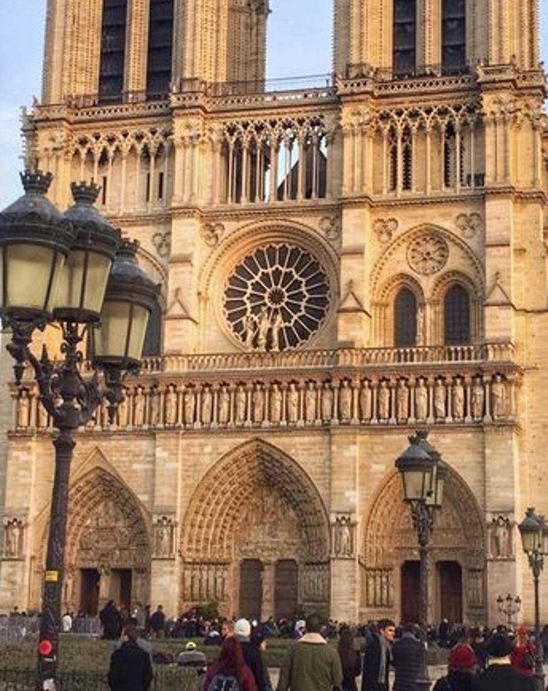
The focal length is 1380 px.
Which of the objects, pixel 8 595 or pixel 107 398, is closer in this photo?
pixel 107 398

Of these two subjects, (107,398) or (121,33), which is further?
(121,33)

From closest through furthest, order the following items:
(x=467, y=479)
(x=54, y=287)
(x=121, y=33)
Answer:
1. (x=54, y=287)
2. (x=467, y=479)
3. (x=121, y=33)

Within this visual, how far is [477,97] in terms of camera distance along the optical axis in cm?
4096

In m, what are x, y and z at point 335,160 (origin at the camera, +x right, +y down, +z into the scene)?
(1.89, -5.67, 42.22)

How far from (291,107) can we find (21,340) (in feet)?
115

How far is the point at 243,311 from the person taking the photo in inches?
1698

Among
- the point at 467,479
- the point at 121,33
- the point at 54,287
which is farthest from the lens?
the point at 121,33

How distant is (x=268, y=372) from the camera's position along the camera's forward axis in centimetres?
4062

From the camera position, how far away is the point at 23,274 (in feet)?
28.0

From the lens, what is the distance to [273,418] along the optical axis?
40.4 m

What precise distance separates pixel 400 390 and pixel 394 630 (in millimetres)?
23229

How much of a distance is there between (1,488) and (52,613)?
35.9 meters

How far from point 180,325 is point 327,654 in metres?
31.5

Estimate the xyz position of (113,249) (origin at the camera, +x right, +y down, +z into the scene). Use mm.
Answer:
(-1048, -627, 9031)

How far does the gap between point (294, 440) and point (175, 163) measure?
9.71 m

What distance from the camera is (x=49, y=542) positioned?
29.0ft

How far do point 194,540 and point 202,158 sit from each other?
1187cm

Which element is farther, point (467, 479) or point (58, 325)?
point (467, 479)

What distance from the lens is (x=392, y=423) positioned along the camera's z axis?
39.2m

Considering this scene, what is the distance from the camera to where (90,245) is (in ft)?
29.1

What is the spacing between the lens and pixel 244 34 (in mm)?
48770

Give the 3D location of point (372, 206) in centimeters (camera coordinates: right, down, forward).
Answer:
(297, -419, 4137)
